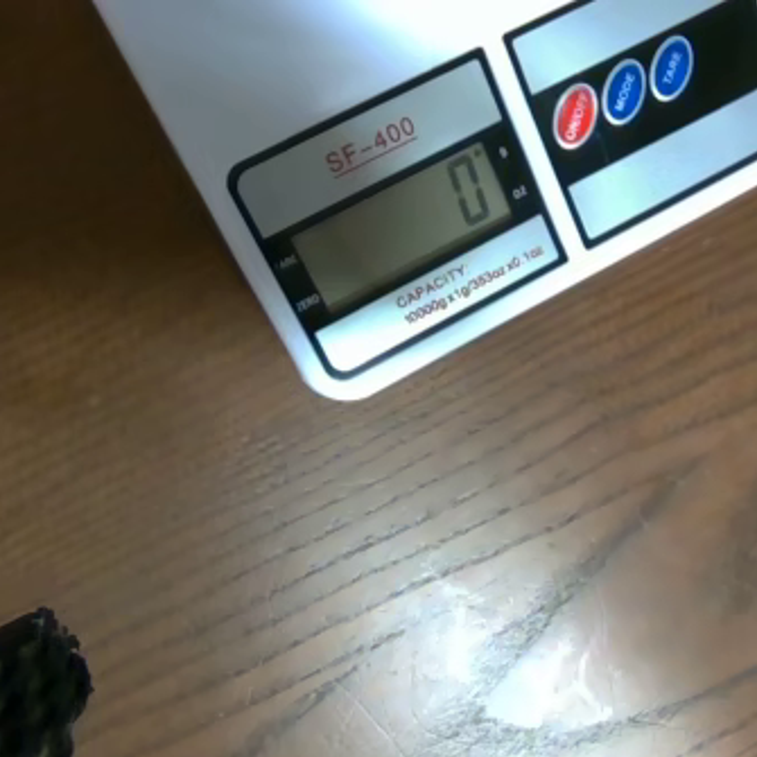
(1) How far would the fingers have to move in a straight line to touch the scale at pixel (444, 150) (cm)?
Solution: around 12.3 centimetres
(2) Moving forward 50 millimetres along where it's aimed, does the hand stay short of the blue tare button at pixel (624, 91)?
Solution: yep
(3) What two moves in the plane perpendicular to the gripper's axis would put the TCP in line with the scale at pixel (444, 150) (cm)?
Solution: right by 0.2 centimetres; up by 5.0 centimetres
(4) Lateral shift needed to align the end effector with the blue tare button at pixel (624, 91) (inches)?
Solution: right by 1.9 inches
